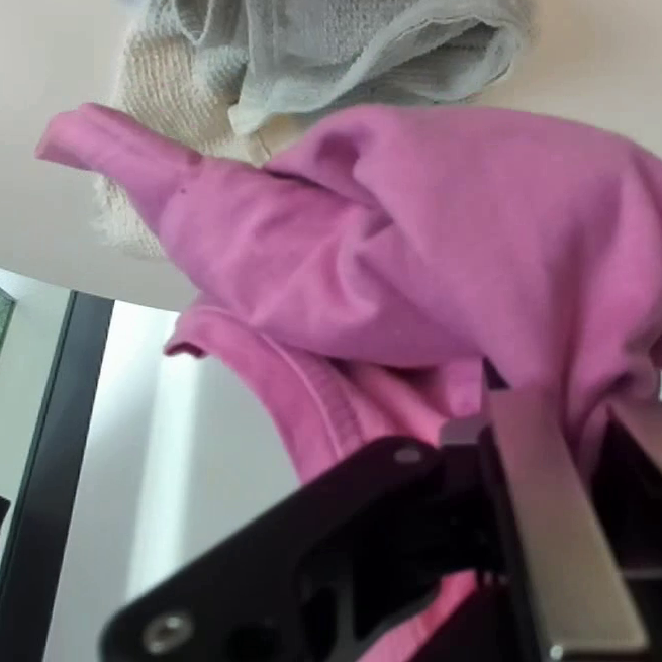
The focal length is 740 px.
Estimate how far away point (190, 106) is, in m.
0.450
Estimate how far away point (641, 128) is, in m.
0.511
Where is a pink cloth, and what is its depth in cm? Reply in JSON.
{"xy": [448, 239], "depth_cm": 13.6}
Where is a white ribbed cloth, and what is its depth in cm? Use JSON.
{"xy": [295, 23], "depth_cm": 36.1}
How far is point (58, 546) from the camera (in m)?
1.219
